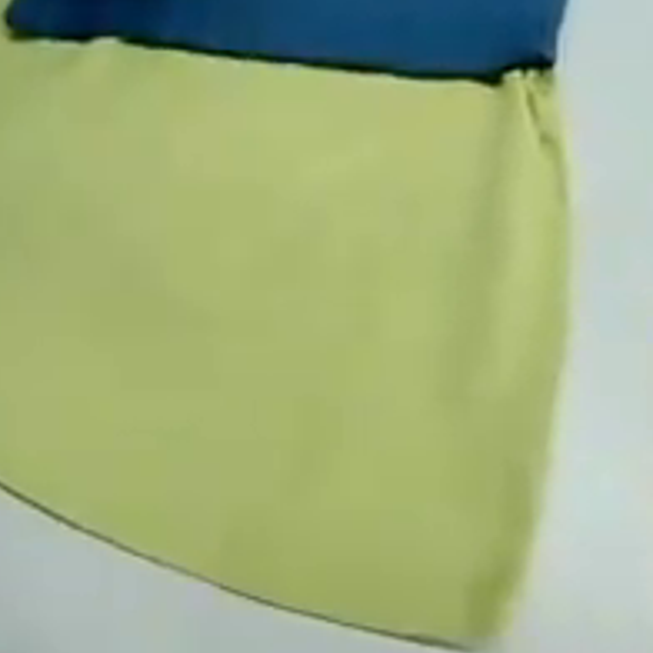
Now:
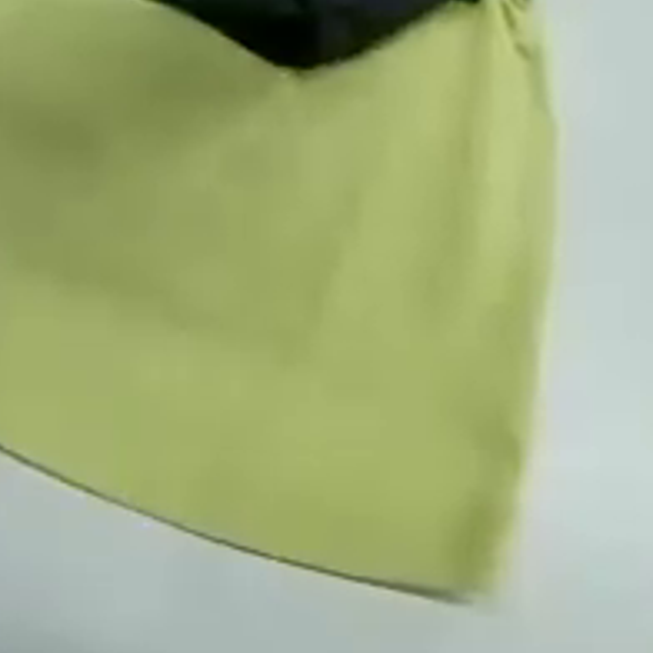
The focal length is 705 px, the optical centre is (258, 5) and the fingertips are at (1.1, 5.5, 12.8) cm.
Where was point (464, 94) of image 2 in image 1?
[486, 179]
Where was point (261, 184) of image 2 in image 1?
[285, 256]
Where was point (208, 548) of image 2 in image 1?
[230, 600]
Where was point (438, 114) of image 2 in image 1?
[460, 196]
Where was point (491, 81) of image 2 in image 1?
[513, 168]
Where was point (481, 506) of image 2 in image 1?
[496, 565]
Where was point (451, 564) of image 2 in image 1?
[466, 619]
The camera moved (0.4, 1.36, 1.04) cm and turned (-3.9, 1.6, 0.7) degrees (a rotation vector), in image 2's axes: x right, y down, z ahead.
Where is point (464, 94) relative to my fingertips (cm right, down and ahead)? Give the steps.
In image 1: (486, 179)
Lens distortion: too large to triangulate
Estimated depth ~ 26.1 cm
Right of the camera ~ 7.9 cm
Down from the camera ~ 3.4 cm
From the fingertips = (right, down, depth) - fingertips = (7.9, 3.4, 26.1) - (1.1, 5.5, 12.8) = (6.8, -2.1, 13.3) cm
Between the fingers? no
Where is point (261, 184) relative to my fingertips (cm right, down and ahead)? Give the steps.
In image 1: (285, 256)
Lens distortion: too large to triangulate
Estimated depth ~ 24.0 cm
Right of the camera = (x - centre x) * depth / focal length = (261 - 258) * 24.0 / 705 = 0.1 cm
Down from the camera = (y - centre y) * depth / focal length = (184 - 5) * 24.0 / 705 = 6.1 cm
From the fingertips = (right, down, depth) - fingertips = (0.1, 6.1, 24.0) - (1.1, 5.5, 12.8) = (-1.0, 0.6, 11.2) cm
Between the fingers? no
